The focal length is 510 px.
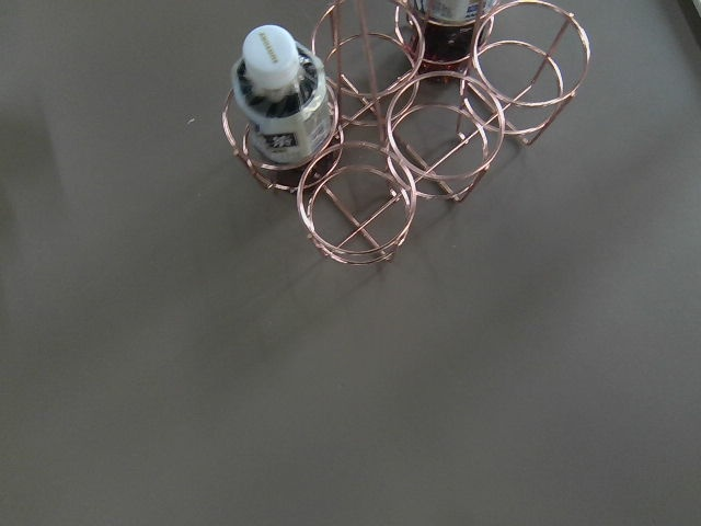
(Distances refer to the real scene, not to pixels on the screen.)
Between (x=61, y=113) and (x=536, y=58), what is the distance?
476 millimetres

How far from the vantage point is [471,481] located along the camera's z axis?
0.45 m

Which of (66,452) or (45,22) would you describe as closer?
(66,452)

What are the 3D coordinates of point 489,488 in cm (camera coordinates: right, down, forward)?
(12.2, 19.6, 45.0)

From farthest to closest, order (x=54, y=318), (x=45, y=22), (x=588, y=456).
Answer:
(x=45, y=22) → (x=54, y=318) → (x=588, y=456)

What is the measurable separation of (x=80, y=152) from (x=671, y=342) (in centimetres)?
59.0

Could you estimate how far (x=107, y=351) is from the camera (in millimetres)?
479

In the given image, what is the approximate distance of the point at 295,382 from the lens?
468mm

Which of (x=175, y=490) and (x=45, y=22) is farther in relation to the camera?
(x=45, y=22)

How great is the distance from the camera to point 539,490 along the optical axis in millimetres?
448

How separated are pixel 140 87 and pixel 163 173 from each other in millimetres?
95

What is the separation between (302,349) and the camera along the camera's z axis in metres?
0.47

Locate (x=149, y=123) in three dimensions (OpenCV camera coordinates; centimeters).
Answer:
(-20.0, -14.2, 50.7)

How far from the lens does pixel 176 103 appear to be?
0.51 metres

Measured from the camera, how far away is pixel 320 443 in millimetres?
461

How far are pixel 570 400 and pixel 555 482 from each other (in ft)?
0.24

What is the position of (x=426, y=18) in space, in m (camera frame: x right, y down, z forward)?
(0.059, -0.195, 0.400)

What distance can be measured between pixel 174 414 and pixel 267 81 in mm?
317

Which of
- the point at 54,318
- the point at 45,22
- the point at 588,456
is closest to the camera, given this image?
the point at 588,456

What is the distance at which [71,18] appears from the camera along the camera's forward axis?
0.53m

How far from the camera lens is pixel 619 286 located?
46.8cm

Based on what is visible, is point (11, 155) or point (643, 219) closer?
point (643, 219)

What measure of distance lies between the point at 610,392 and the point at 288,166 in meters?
0.34
